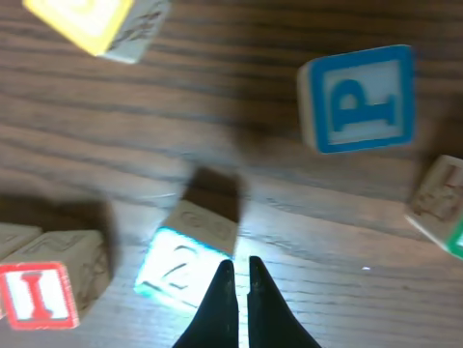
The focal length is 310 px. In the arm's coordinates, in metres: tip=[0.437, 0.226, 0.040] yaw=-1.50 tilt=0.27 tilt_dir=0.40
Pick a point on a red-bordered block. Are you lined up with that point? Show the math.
Red-bordered block: pixel (37, 290)
Spot straight below the gripper: (239, 243)
Error right in the image ≈ -0.079 m
Error up in the image ≈ -0.017 m
Image right, in the arm's axes = (cos(yaw), sin(yaw)) = (cos(-1.50), sin(-1.50)) = (0.071, -0.997)
Image up, in the arm's axes = (-sin(yaw), cos(yaw)) = (0.997, 0.071)
Move = error right · image right + error up · image up = -0.079 · (0.071, -0.997) + (-0.017) · (0.997, 0.071) = (-0.023, 0.078) m
Target = tip + move = (0.437, 0.226) + (-0.023, 0.078) = (0.414, 0.304) m
Length of the move = √((-0.023)² + 0.078²) = 0.081 m
Lined up (within 0.02 m)? 0.081 ≥ 0.02, so no
